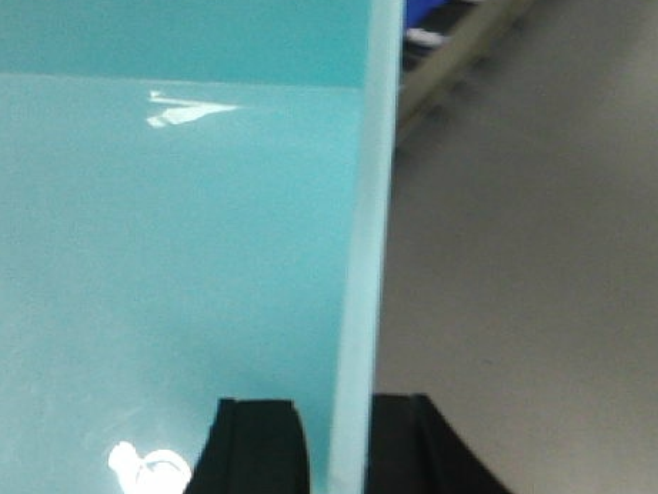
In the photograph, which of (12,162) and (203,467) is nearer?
(203,467)

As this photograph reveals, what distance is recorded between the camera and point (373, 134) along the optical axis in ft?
0.35

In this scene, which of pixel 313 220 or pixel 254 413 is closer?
pixel 254 413

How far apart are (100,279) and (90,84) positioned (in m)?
0.06

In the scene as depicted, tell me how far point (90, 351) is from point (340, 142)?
0.288 feet

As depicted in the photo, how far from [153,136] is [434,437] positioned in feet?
0.45

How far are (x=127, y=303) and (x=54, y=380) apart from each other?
0.03 metres

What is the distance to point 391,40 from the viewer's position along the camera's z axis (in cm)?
10.9

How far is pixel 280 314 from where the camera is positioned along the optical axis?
186mm

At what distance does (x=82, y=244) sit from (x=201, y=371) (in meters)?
0.05

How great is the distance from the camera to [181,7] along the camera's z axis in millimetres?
176

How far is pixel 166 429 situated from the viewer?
0.17 meters

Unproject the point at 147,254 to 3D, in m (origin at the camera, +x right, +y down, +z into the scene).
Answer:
(-0.049, 0.002, 0.193)

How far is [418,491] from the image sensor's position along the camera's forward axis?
0.09 m

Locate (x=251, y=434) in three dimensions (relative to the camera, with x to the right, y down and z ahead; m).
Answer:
(-0.010, 0.025, 0.094)

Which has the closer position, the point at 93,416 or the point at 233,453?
the point at 233,453

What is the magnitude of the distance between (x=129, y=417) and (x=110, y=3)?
10.4 centimetres

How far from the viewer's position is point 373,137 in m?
0.11

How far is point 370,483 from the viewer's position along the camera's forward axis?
0.09 meters

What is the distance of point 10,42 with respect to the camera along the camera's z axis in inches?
7.62

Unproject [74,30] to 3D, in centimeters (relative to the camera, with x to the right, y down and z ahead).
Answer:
(-6.6, -5.7, 18.7)
